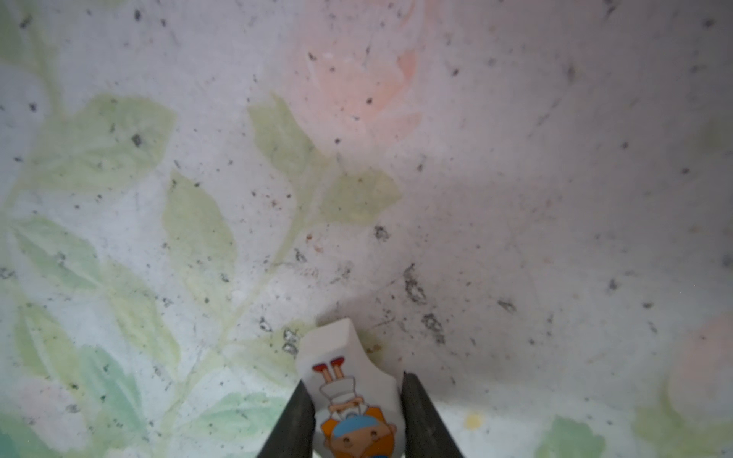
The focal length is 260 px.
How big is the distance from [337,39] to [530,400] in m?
0.14

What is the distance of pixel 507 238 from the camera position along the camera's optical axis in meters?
0.09

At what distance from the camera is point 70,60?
0.08 meters

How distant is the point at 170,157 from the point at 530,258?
125 mm

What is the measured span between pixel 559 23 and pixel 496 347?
0.315ft

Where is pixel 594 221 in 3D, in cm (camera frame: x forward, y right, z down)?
(8.2, 7.5, -0.6)

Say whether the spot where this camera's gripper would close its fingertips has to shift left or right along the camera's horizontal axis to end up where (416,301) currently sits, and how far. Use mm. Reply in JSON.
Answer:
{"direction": "right", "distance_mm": 22}

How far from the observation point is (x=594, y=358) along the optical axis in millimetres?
94

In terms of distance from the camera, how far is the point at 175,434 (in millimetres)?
115

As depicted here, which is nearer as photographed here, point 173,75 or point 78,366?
point 173,75

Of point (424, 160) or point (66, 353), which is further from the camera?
point (66, 353)

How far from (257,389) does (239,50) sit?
114 mm

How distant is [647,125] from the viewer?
0.246 ft

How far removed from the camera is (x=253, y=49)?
7.6 centimetres

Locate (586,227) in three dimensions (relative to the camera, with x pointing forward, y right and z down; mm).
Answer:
(83, 73, -5)

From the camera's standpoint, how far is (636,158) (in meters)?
0.08

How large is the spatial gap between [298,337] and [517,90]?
4.17 inches

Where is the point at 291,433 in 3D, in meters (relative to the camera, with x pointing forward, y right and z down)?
(0.066, -0.017, 0.046)

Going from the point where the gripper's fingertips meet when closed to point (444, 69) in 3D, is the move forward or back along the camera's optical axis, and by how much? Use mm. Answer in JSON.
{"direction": "back", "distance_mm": 20}

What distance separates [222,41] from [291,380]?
11.2cm

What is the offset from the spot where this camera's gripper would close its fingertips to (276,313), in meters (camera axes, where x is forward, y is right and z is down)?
(0.003, -0.030, -0.025)

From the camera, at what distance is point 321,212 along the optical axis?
0.286 ft

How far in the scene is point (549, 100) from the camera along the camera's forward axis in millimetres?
75

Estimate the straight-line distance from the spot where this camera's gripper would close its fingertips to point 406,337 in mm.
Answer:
25
